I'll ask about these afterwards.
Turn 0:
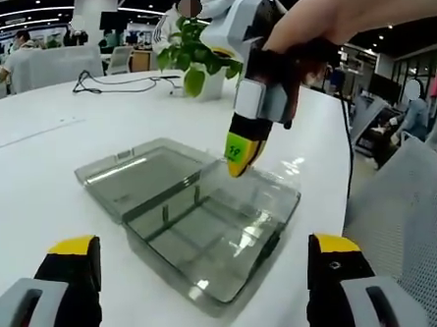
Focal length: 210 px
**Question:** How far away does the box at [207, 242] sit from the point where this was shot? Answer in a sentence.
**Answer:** In camera coordinates, the box at [207, 242] has a depth of 210 millimetres.

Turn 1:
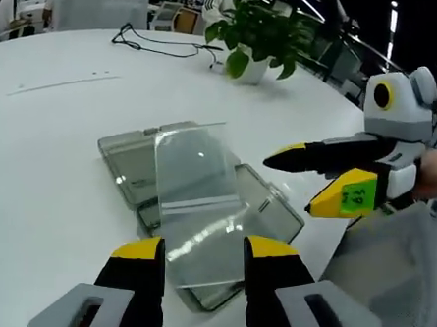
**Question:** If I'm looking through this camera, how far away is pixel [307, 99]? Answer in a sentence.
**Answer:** Relative to the camera, pixel [307, 99] sits at a depth of 829 millimetres.

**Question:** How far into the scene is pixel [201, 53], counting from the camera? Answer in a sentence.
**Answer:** The estimated depth of pixel [201, 53] from the camera is 800 millimetres.

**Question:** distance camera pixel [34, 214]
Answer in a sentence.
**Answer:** From the viewpoint of this photo, pixel [34, 214] is 157 millimetres away.

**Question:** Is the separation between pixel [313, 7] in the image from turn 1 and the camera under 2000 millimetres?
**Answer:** No

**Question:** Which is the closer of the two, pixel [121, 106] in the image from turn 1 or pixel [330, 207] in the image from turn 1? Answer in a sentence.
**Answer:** Between pixel [330, 207] in the image from turn 1 and pixel [121, 106] in the image from turn 1, the nearer to the camera turns out to be pixel [330, 207] in the image from turn 1.

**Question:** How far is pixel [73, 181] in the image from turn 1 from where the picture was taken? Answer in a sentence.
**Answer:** In camera coordinates, pixel [73, 181] in the image from turn 1 has a depth of 210 millimetres.

